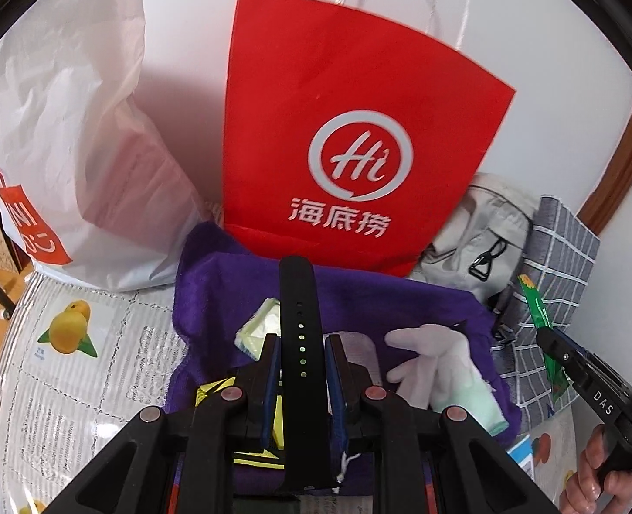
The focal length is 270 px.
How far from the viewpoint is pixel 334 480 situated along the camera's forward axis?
0.09 meters

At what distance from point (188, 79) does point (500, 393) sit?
0.50 m

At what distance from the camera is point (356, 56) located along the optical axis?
145 mm

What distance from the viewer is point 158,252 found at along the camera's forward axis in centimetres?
21.9

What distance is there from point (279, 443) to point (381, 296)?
0.631ft

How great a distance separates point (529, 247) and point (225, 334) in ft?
1.17

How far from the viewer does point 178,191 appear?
21.8 cm

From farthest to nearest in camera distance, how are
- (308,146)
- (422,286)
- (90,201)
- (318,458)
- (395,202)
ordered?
(422,286) > (395,202) > (308,146) > (90,201) > (318,458)

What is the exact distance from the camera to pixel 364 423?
69mm

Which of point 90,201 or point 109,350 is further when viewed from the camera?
point 109,350

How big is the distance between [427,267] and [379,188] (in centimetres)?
18.6

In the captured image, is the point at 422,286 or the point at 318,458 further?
the point at 422,286

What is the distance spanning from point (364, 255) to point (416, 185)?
9.7 centimetres

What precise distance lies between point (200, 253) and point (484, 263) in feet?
1.12

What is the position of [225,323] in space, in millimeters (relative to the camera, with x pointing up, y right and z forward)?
(-61, -83, 231)

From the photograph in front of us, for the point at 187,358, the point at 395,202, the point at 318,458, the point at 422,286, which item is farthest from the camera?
the point at 422,286

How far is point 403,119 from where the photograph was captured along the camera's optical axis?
0.589 feet

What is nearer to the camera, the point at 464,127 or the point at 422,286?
the point at 464,127

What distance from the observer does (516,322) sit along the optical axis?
0.26 metres

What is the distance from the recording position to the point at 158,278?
0.761 ft

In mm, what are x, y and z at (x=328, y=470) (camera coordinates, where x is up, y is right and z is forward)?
(-93, 7, 91)

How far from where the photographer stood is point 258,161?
8.32 inches

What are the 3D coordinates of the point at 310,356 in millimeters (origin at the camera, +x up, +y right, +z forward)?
(-46, -2, 117)
